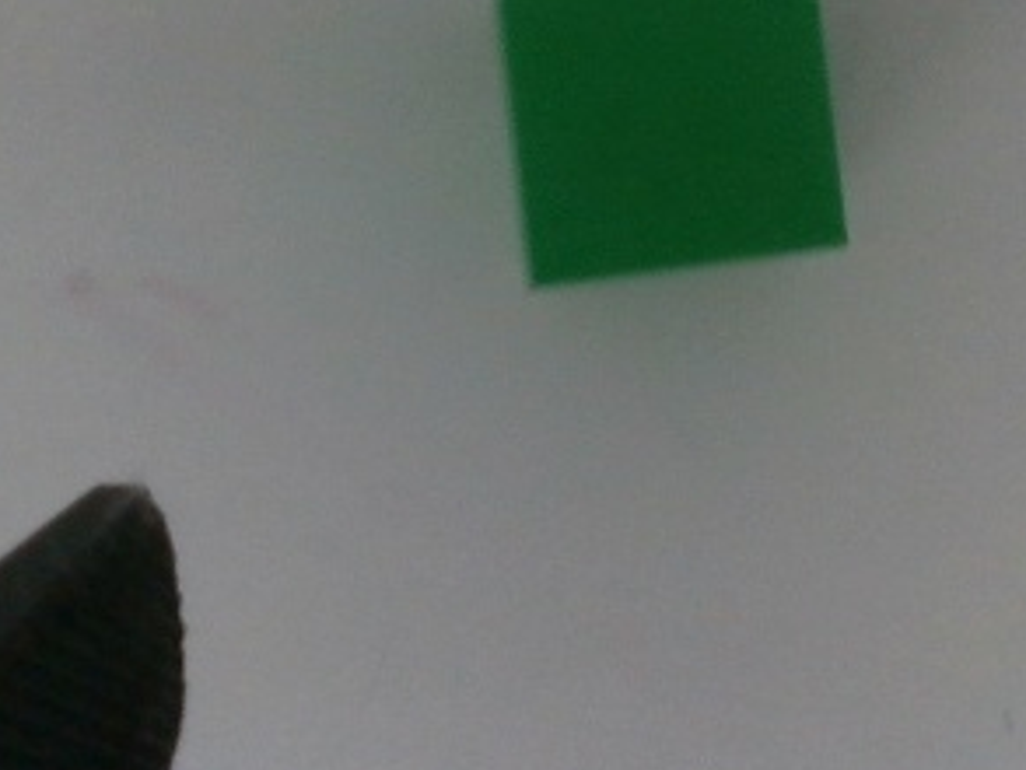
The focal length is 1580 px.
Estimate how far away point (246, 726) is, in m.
0.287
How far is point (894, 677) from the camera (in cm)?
29.0
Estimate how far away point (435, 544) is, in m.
0.288
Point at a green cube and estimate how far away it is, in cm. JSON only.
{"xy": [667, 106], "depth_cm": 23.8}
